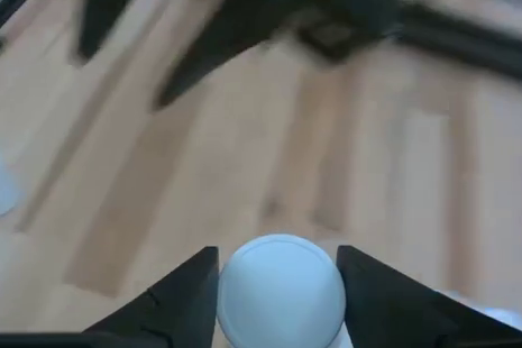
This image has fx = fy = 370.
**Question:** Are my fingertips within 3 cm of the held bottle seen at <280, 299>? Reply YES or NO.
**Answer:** YES

